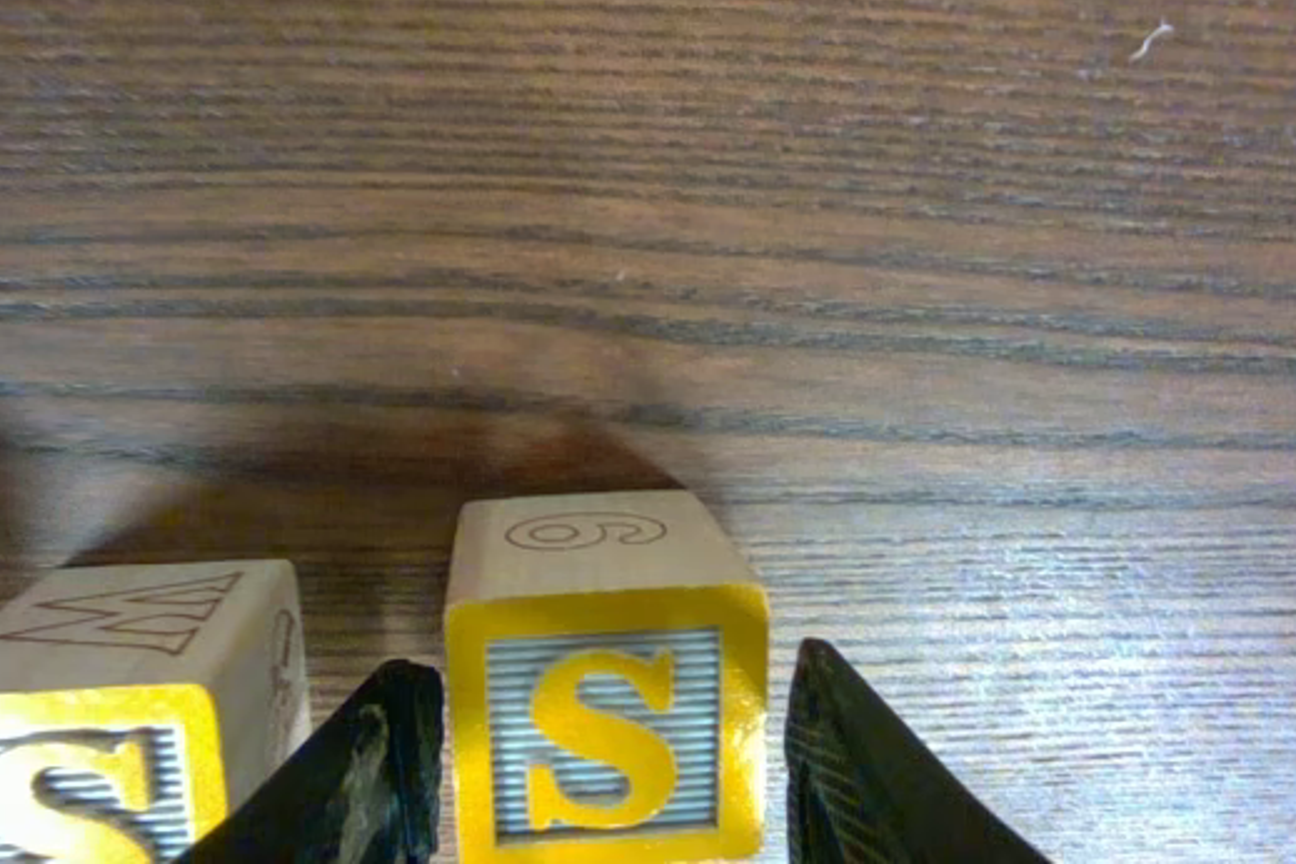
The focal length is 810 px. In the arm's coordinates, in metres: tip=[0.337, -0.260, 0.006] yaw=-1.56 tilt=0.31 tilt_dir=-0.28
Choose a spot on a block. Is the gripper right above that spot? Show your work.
Block: at (603, 598)
Where the gripper would land: (577, 703)
Error right in the image ≈ 0.001 m
Error up in the image ≈ 0.019 m
Image right, in the arm's axes = (cos(yaw), sin(yaw)) = (cos(-1.56), sin(-1.56)) = (0.011, -1.000)
Image up, in the arm's axes = (-sin(yaw), cos(yaw)) = (1.000, 0.011)
Move = error right × image right + error up × image up = 0.001 × (0.011, -1.000) + 0.019 × (1.000, 0.011) = (0.019, -0.001) m
Target = tip + move = (0.337, -0.260) + (0.019, -0.001) = (0.356, -0.261) m
Length of the move = √(0.019² + (-0.001)²) = 0.019 m
Lined up (within 0.02 m)? 0.019 < 0.02, so yes
